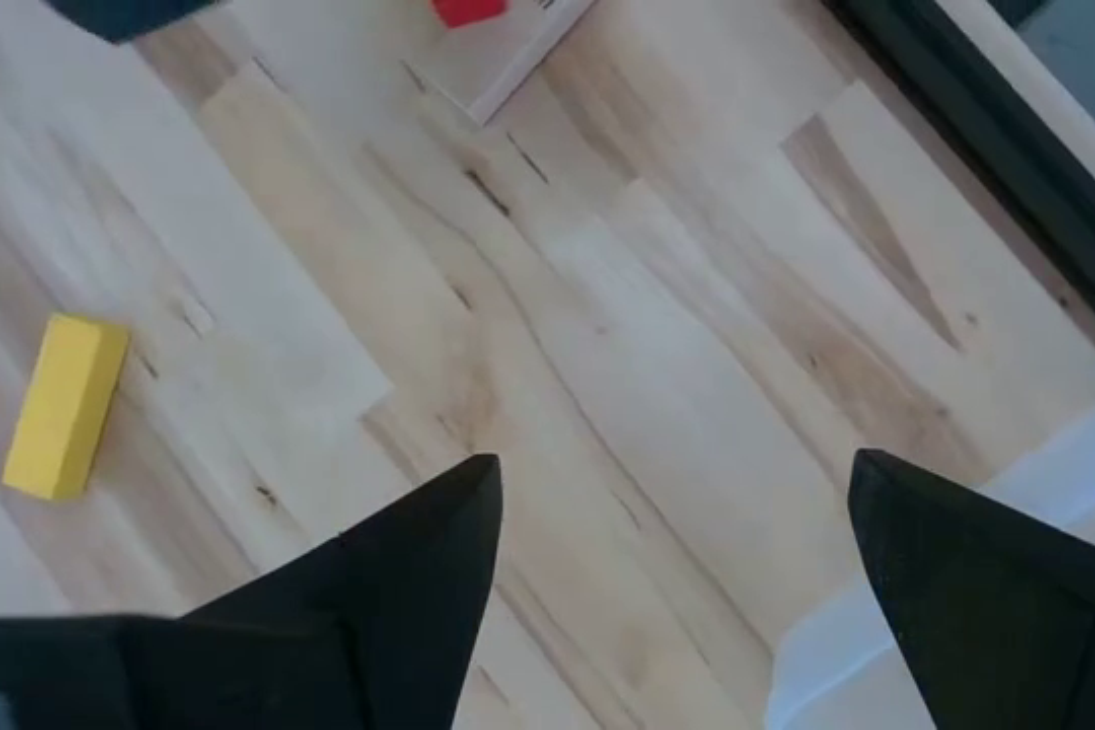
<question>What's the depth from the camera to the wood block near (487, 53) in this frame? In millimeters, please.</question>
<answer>It's 263 millimeters away.</answer>
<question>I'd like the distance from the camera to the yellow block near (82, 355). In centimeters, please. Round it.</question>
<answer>Approximately 27 centimeters.</answer>
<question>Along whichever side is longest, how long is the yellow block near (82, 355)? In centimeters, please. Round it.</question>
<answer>Estimated 8 centimeters.</answer>
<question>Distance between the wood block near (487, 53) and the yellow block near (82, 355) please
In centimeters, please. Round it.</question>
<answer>Just about 21 centimeters.</answer>
